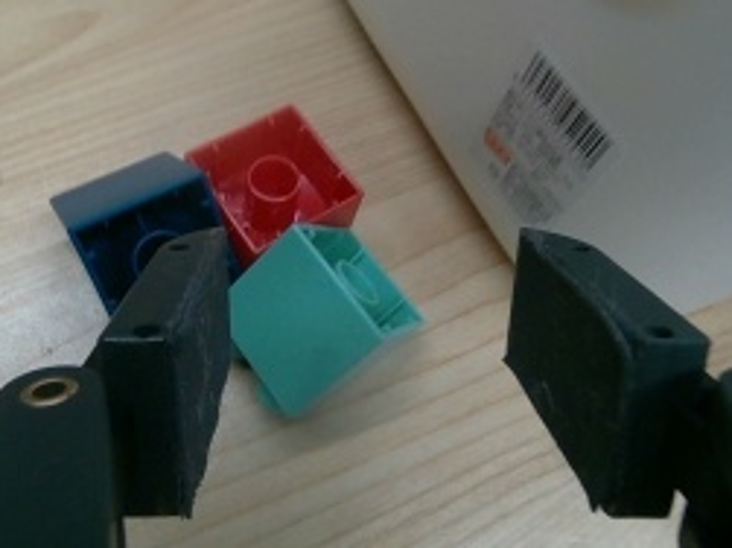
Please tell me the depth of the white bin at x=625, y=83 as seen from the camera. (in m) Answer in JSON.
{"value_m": 0.111}
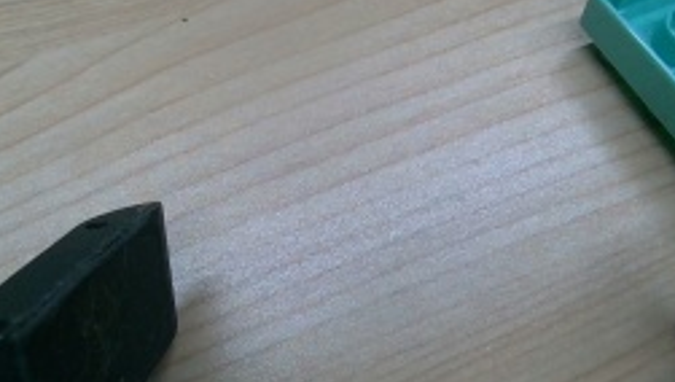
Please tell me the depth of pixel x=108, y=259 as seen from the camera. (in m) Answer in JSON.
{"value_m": 0.071}
